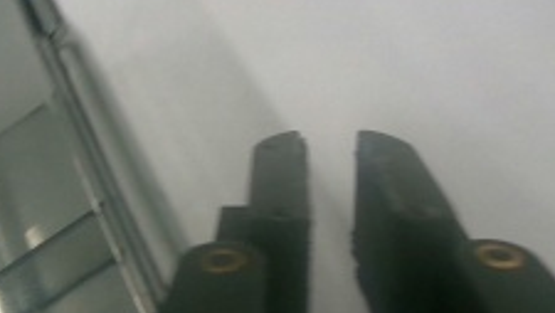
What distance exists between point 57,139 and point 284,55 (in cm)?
7.6

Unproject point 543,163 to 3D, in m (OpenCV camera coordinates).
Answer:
(0.065, 0.002, 0.130)

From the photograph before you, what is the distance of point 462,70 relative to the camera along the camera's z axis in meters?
0.145

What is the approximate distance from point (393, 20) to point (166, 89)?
0.071 m

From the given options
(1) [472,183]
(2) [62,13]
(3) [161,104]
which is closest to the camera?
(1) [472,183]

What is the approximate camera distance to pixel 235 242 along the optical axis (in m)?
0.079

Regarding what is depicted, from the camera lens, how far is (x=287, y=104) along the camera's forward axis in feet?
0.506

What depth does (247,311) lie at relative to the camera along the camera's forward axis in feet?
0.214

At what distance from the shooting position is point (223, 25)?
0.562ft

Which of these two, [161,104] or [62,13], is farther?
[62,13]

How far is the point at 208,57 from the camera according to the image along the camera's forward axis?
16.8cm

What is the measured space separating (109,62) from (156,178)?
0.047m

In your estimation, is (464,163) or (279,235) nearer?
(279,235)

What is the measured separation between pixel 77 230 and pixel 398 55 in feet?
0.338

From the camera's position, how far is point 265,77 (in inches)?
6.29

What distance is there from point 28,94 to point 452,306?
0.159m

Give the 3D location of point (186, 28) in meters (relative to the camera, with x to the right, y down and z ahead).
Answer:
(-0.029, -0.041, 0.174)

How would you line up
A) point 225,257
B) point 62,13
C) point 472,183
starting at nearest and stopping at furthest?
point 225,257
point 472,183
point 62,13

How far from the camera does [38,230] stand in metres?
0.158

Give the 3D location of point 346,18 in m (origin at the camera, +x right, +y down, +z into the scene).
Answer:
(0.021, -0.041, 0.161)

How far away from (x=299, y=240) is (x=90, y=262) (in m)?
0.083

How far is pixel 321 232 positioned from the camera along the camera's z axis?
137 mm

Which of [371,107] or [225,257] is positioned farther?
[371,107]
